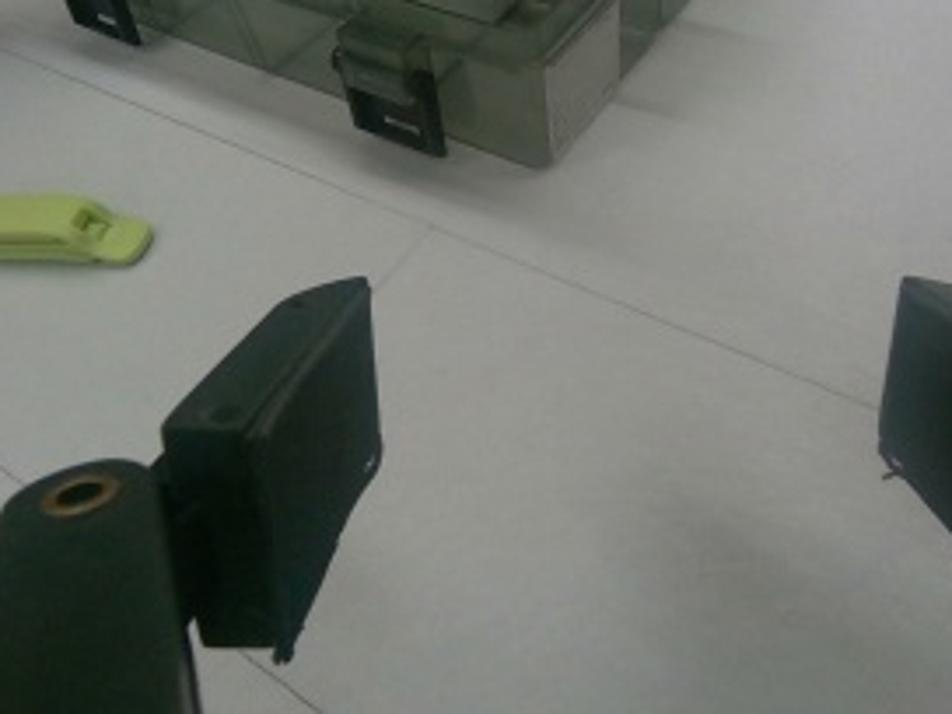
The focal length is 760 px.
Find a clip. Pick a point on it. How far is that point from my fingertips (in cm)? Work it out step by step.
Where the fingertips would meet: at (618, 337), depth ≈ 11.2 cm
Clip: at (8, 229), depth ≈ 17.6 cm
Forward = object depth − fingertip depth = 17.6 − 11.2 = 6.4 cm
Right of the fingertips ≈ -13.7 cm
Down from the fingertips ≈ -2.1 cm
Straight-line distance = √(forward² + right² + down²) = √(6.4² + (-13.7)² + (-2.1)²) = 15.3 cm
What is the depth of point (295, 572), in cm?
7.3
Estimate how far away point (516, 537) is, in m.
0.14
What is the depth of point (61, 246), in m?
0.18
